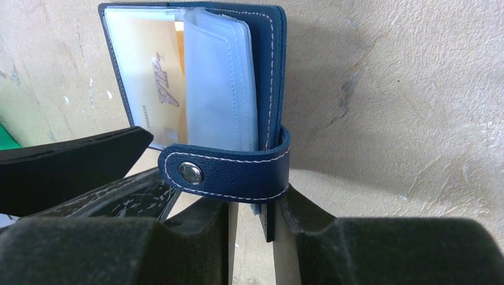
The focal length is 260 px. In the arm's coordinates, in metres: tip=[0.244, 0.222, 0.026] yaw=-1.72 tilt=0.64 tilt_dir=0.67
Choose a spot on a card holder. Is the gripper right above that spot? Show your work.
Card holder: at (230, 167)
Spot straight below the gripper: (267, 159)
Offset right in the image ≈ 0.017 m, after correcting for the viewing angle (in raw pixels, the point is left of the landing spot)
Offset up in the image ≈ 0.035 m, after correcting for the viewing angle (in raw pixels, the point is below the landing spot)
Image right, in the arm's axes = (cos(yaw), sin(yaw)) = (cos(-1.72), sin(-1.72)) = (-0.149, -0.989)
Image up, in the arm's axes = (-sin(yaw), cos(yaw)) = (0.989, -0.149)
Move = offset right × image right + offset up × image up = 0.017 × (-0.149, -0.989) + 0.035 × (0.989, -0.149) = (0.032, -0.022) m
Target = tip + move = (0.244, 0.222) + (0.032, -0.022) = (0.276, 0.200) m
Distance to move = √(0.032² + (-0.022)²) = 0.039 m
Lined up (within 0.02 m)? 0.039 ≥ 0.02, so no
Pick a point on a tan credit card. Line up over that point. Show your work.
Tan credit card: at (145, 32)
Spot straight below the gripper: (267, 159)
Offset right in the image ≈ -0.084 m
Offset up in the image ≈ 0.072 m
Image right, in the arm's axes = (cos(yaw), sin(yaw)) = (cos(-1.72), sin(-1.72)) = (-0.149, -0.989)
Image up, in the arm's axes = (-sin(yaw), cos(yaw)) = (0.989, -0.149)
Move = offset right × image right + offset up × image up = -0.084 × (-0.149, -0.989) + 0.072 × (0.989, -0.149) = (0.084, 0.072) m
Target = tip + move = (0.244, 0.222) + (0.084, 0.072) = (0.328, 0.294) m
Distance to move = √(0.084² + 0.072²) = 0.111 m
Lined up before the move (within 0.02 m)? 0.111 ≥ 0.02, so no
